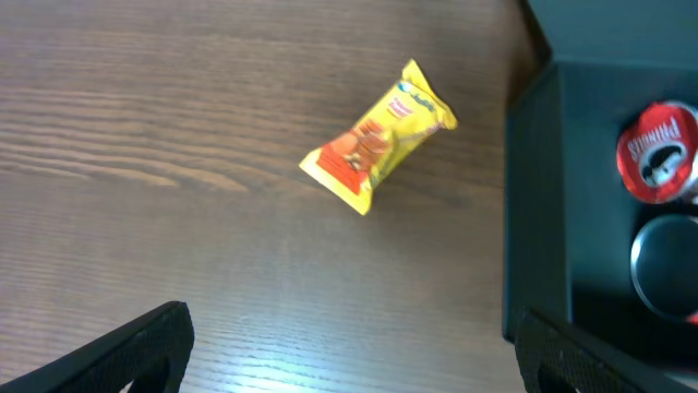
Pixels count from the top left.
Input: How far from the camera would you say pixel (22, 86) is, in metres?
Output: 0.318
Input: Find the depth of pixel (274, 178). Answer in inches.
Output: 11.5
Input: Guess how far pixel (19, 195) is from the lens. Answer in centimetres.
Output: 29.7
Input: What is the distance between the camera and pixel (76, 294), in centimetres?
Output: 27.9
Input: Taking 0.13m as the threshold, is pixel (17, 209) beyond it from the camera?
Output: Yes
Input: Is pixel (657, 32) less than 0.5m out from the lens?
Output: Yes
